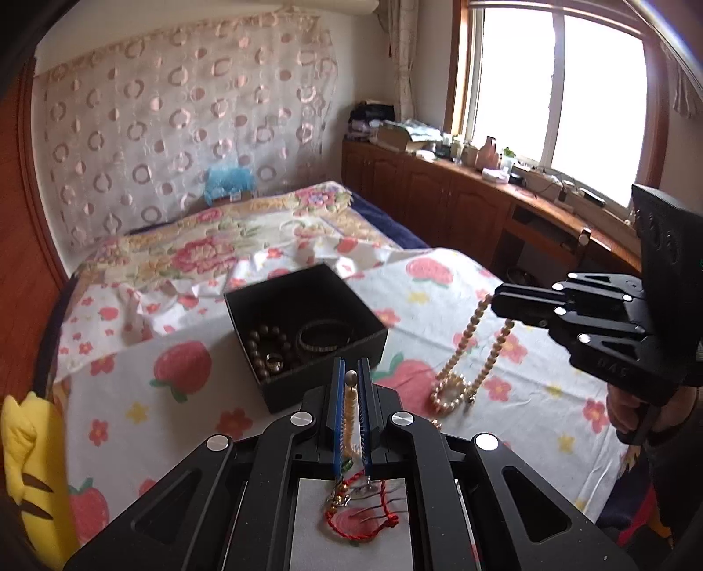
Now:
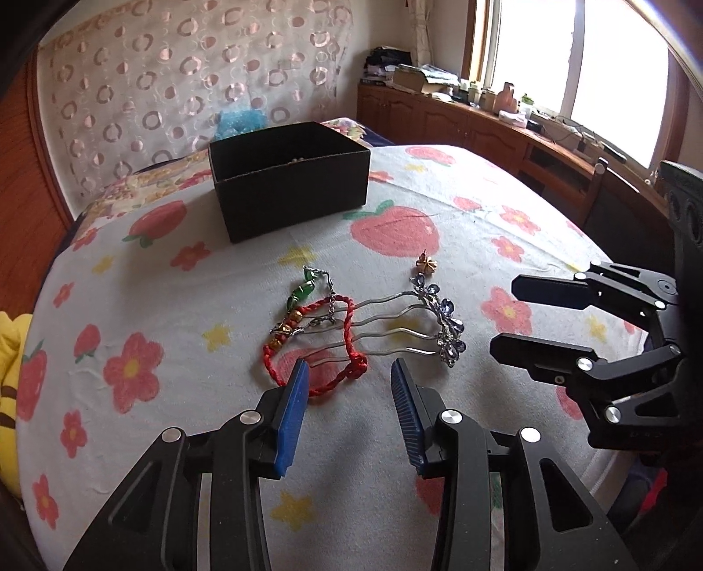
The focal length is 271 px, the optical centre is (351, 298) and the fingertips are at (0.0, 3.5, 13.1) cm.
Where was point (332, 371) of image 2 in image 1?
[374, 523]
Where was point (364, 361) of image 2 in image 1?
[396, 517]
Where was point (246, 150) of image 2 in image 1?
[262, 300]
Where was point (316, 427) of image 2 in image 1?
[363, 557]
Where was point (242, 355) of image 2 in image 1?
[308, 516]
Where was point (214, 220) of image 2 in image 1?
[245, 379]
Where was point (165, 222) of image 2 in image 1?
[191, 371]
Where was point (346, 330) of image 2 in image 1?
[382, 497]
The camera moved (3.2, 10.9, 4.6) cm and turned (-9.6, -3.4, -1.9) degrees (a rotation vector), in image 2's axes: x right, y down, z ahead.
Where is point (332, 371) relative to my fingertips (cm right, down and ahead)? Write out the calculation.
Same point in image 1: (374, 523)
Lens distortion: too large to triangulate
Depth ≈ 13.8 cm
Right of the camera = (x − centre x) × depth / focal length = (332 − 351) × 13.8 / 271 = -1.0 cm
Down from the camera = (y − centre y) × depth / focal length = (371 − 298) × 13.8 / 271 = 3.7 cm
From the fingertips = (right, down, depth) − fingertips = (-1.0, 3.7, 13.8) − (0.0, 3.5, 13.1) = (-1.0, 0.2, 0.7) cm
Would closing now pinch that exact spot? maybe
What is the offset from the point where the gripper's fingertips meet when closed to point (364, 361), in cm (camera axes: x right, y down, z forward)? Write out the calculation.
Same point in image 1: (396, 517)
Lens distortion: too large to triangulate
Depth ≈ 13.1 cm
Right of the camera = (x − centre x) × depth / focal length = (364 − 351) × 13.1 / 271 = 0.6 cm
Down from the camera = (y − centre y) × depth / focal length = (361 − 298) × 13.1 / 271 = 3.0 cm
From the fingertips = (right, down, depth) − fingertips = (0.6, 3.0, 13.1) − (0.0, 3.5, 13.1) = (0.6, -0.5, 0.0) cm
Would closing now pinch that exact spot? yes
